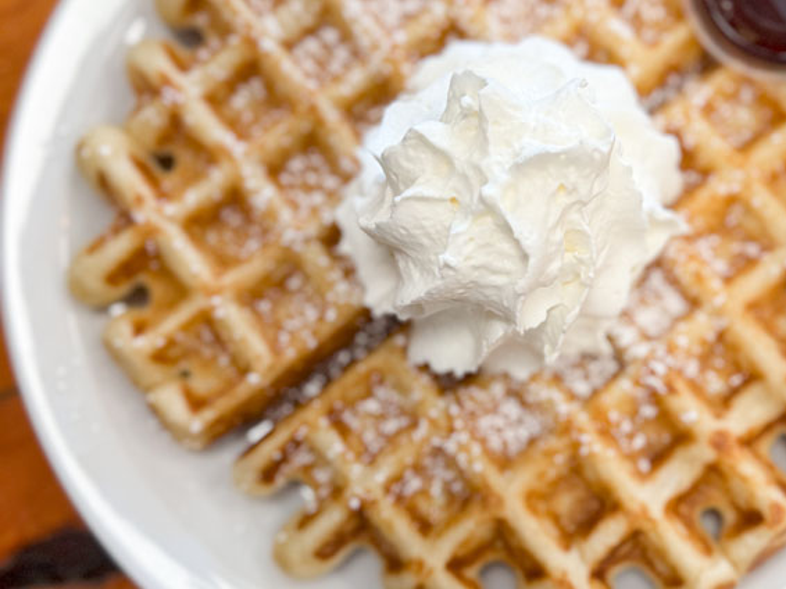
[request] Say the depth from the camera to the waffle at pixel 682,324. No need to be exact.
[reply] 35 centimeters or so.
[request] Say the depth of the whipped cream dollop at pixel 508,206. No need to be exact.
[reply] 30 centimeters or so.
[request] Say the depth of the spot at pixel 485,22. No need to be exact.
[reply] 36 centimeters or so.
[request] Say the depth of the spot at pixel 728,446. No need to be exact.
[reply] 35 centimeters or so.
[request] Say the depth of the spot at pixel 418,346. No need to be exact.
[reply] 35 centimeters or so.
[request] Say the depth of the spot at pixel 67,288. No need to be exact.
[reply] 37 centimeters or so.
